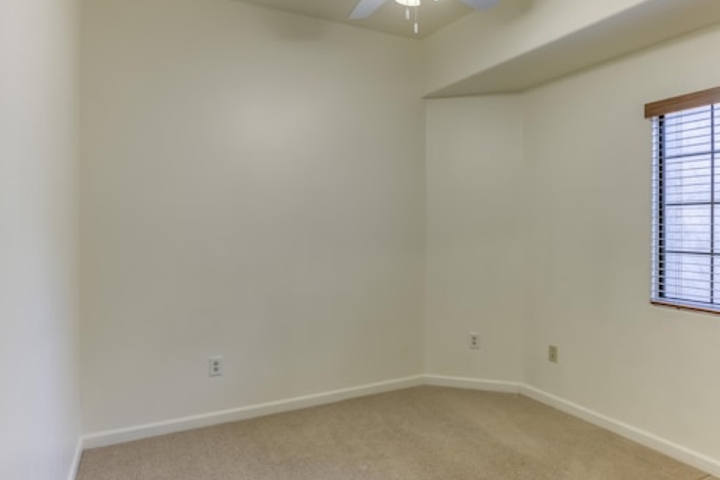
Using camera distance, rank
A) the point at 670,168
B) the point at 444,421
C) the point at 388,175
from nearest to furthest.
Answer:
the point at 670,168, the point at 444,421, the point at 388,175

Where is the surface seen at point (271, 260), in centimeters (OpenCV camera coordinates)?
(-59, 14, 328)

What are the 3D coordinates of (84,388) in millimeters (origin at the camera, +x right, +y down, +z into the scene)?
(-1535, 825, 2815)

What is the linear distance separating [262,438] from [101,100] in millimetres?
2161

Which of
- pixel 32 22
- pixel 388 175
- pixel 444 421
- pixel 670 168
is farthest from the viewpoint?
pixel 388 175

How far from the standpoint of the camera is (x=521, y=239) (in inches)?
140

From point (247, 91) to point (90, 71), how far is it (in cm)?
88

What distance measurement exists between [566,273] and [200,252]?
2401 mm

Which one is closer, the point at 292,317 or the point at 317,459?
the point at 317,459

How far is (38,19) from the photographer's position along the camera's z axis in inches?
66.2

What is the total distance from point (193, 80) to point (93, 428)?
2107 millimetres

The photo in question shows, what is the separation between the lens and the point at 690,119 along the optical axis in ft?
8.13

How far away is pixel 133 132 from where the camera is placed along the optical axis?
2872mm

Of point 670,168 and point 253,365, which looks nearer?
point 670,168

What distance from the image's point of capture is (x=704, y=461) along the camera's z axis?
2.42m

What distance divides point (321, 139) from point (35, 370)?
221cm

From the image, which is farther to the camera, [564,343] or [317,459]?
[564,343]

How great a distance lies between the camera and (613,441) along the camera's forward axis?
2.77 meters

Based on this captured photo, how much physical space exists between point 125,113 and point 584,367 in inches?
128

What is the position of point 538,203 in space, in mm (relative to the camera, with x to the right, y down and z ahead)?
(1291, -267, 3415)

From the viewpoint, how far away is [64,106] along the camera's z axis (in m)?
2.25

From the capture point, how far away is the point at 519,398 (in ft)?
11.4

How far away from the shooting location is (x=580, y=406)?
3124 mm
